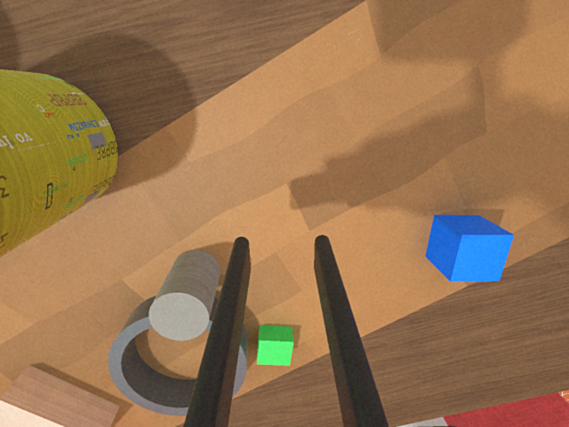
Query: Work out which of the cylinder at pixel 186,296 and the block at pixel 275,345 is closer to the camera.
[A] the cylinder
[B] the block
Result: [A] the cylinder
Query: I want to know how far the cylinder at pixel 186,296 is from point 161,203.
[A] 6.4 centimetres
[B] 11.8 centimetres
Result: [A] 6.4 centimetres
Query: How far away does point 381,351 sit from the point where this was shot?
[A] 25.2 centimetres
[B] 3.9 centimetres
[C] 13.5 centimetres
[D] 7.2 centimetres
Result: [A] 25.2 centimetres
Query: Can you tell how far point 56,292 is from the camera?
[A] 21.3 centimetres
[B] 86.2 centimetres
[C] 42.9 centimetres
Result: [A] 21.3 centimetres
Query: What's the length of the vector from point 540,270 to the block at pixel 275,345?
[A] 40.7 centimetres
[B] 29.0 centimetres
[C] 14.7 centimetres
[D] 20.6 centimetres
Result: [D] 20.6 centimetres
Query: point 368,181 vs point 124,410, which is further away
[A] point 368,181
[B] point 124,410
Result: [B] point 124,410
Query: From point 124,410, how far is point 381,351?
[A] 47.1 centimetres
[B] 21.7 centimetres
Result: [B] 21.7 centimetres
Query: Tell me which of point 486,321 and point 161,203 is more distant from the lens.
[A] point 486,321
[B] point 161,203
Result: [A] point 486,321
